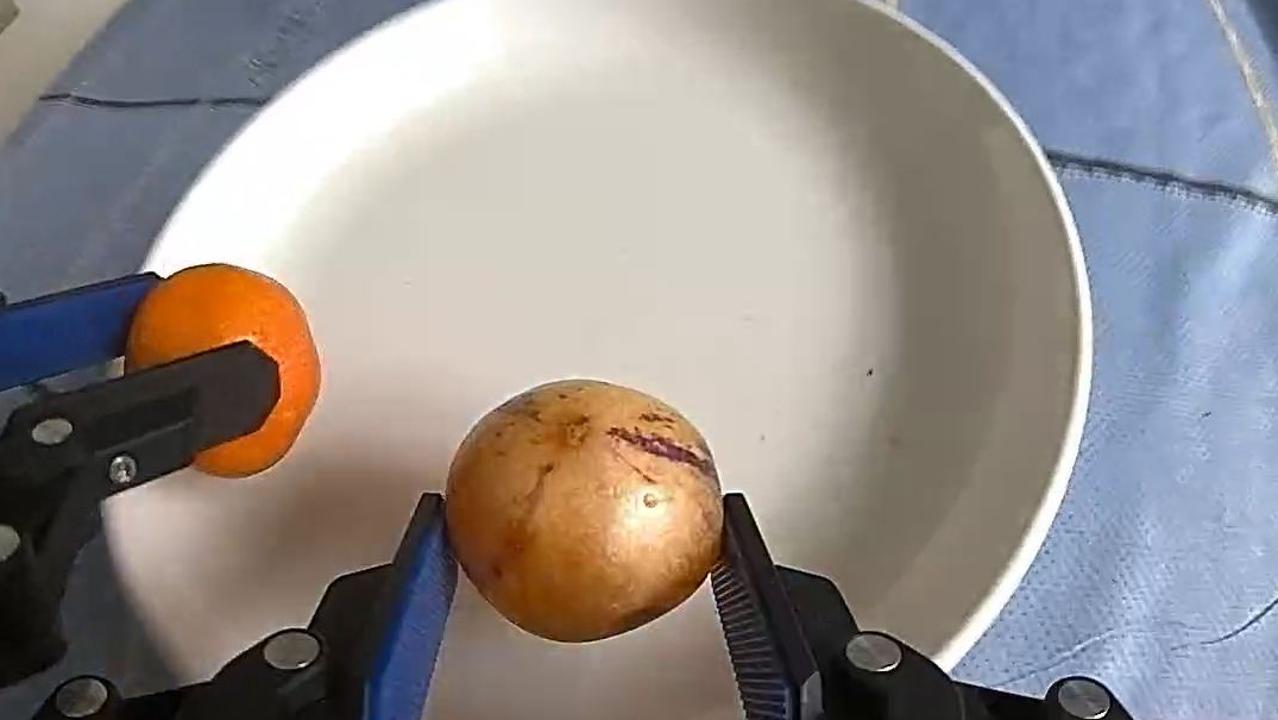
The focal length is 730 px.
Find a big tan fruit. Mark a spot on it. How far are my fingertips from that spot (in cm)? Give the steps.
Where the fingertips would meet: pixel (592, 531), depth: about 12.9 cm
Big tan fruit: pixel (584, 492), depth: about 10.6 cm
Ahead = object depth - fingertip depth = 10.6 - 12.9 = -2.3 cm
Right of the fingertips: about -0.1 cm
Down from the fingertips: about -1.3 cm
Straight-line distance = sqrt(ahead^2 + right^2 + down^2) = sqrt((-2.3)^2 + (-0.1)^2 + (-1.3)^2) = 2.6 cm
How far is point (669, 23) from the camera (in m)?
0.229
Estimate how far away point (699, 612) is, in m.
0.140
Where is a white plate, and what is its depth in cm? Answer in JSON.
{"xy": [730, 191], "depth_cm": 20.4}
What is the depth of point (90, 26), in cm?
106.8
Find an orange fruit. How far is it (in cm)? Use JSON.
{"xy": [201, 308], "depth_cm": 13.6}
